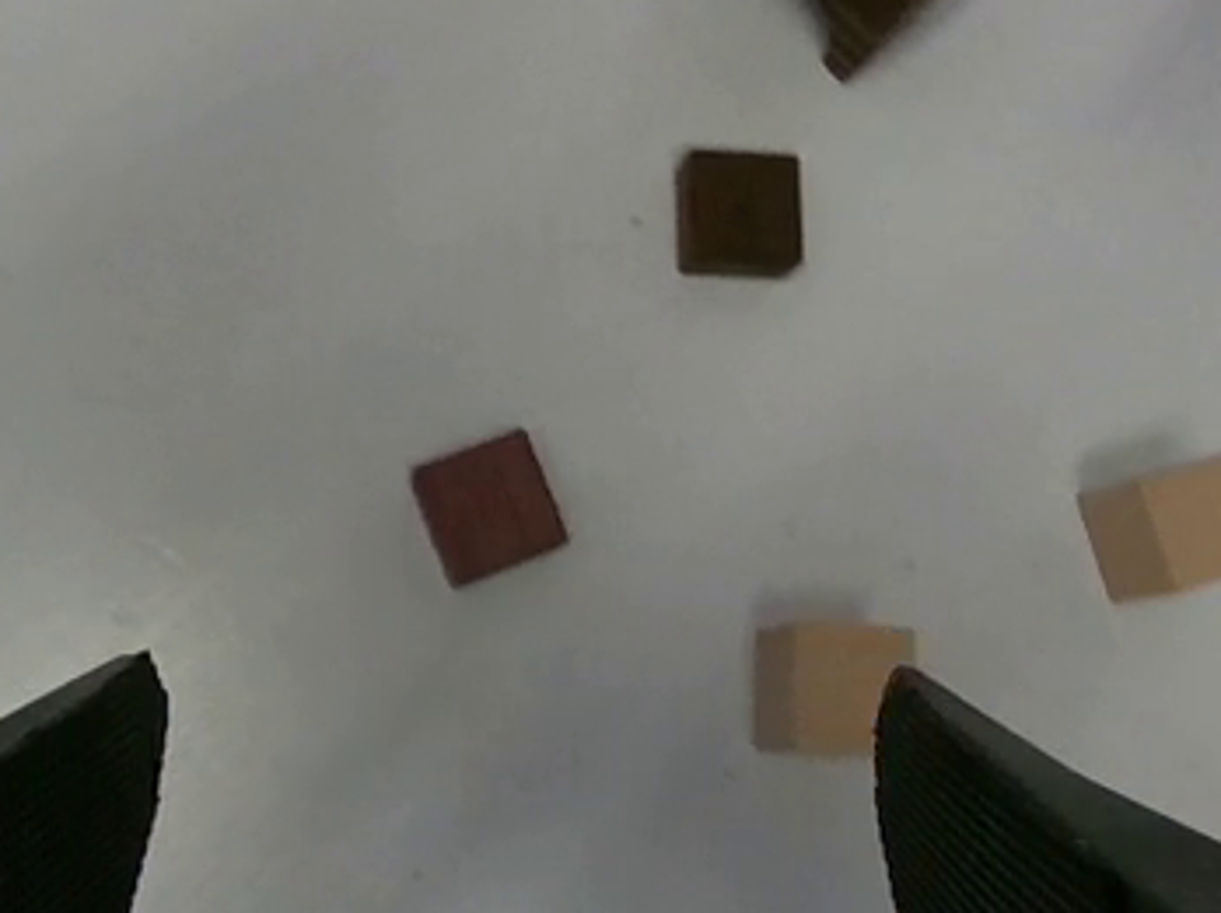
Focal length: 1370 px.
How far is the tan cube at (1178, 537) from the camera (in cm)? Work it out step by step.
Real span ≈ 2.9 cm
Edges: (1160, 472), (1192, 586)
Apparent span = √((1192 − 1160)² + (586 − 472)²) = 118 px
Distance from the camera = focal length × real span / apparent span = 1370 × 2.9 / 118 = 33.7 cm
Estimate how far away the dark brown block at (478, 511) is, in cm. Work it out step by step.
Real span ≈ 3.0 cm
Edges: (428, 531), (549, 484)
Apparent span = √((549 − 428)² + (531 − 484)²) = 130 px
Distance from the camera = focal length × real span / apparent span = 1370 × 3.0 / 130 = 31.6 cm
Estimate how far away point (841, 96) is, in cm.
36.9
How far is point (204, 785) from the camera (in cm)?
31.4
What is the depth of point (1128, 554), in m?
0.348
